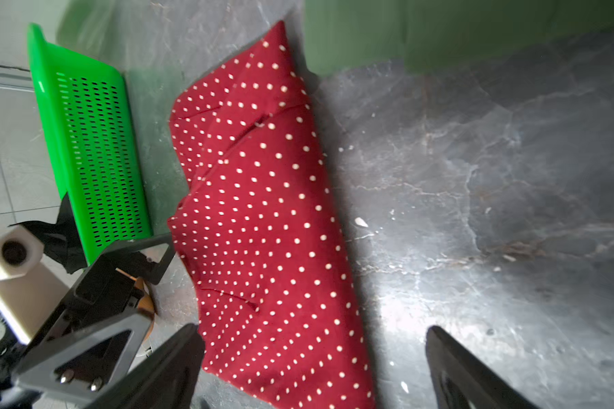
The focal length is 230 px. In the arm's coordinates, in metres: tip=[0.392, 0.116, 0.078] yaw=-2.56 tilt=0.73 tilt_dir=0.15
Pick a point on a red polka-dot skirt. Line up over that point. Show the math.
Red polka-dot skirt: at (258, 239)
Where the gripper would land: (383, 274)
Offset right in the picture ≈ -0.097 m
Offset up in the picture ≈ 0.007 m
Picture right, in the arm's axes = (cos(yaw), sin(yaw)) = (cos(-2.56), sin(-2.56)) = (-0.836, -0.549)
Picture up, in the arm's axes = (-sin(yaw), cos(yaw)) = (0.549, -0.836)
Move = offset right × picture right + offset up × picture up = -0.097 × (-0.836, -0.549) + 0.007 × (0.549, -0.836) = (0.085, 0.047) m
Goal = tip + move = (0.392, 0.116) + (0.085, 0.047) = (0.477, 0.163) m
Distance to move = √(0.085² + 0.047²) = 0.097 m
Lined up before moving (within 0.02 m)? 0.097 ≥ 0.02, so no
